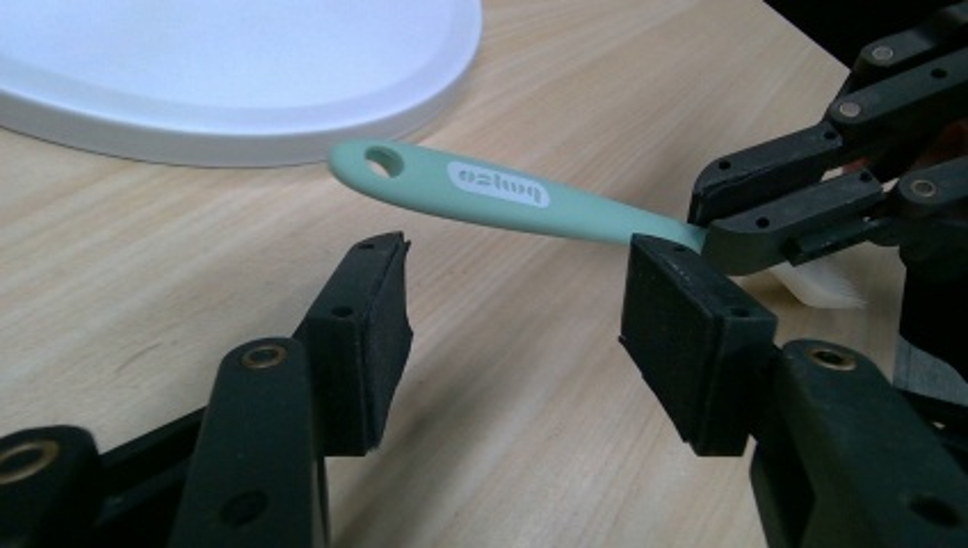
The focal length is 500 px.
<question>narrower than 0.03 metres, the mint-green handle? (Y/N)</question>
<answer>Y</answer>
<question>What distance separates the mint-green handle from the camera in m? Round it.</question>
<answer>0.09 metres</answer>
